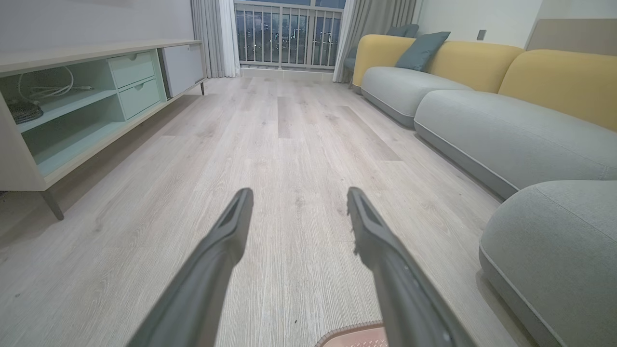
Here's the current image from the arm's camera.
How far into the scene is pixel (131, 206), counting from the camera? I need it in centimeters. 92.0 cm
Calculate the distance from the seat seen at (559, 240) to pixel (194, 95). I need it in centimeters. 281.3 cm
quick check: pixel (183, 106) or the seat seen at (559, 240) closer to cam? the seat seen at (559, 240)
